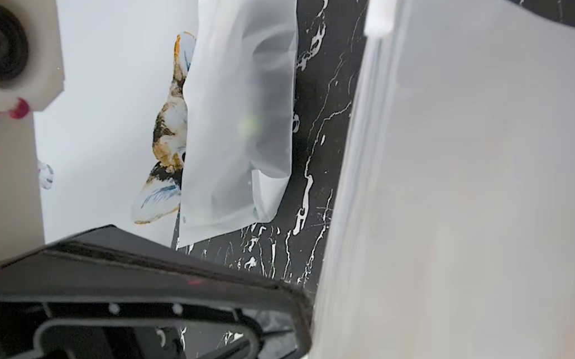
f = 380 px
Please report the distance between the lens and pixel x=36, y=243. Roughly 11.8 cm.
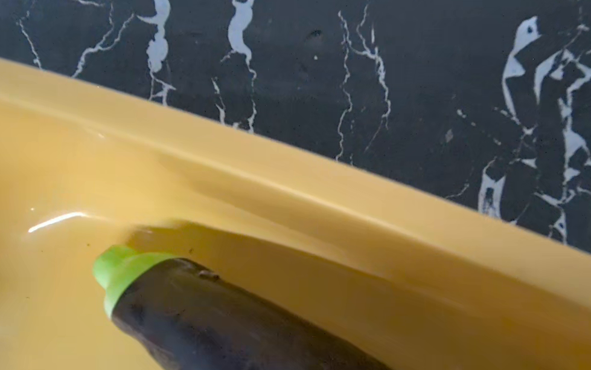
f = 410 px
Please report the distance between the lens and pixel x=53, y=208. Roughly 16.0 cm.
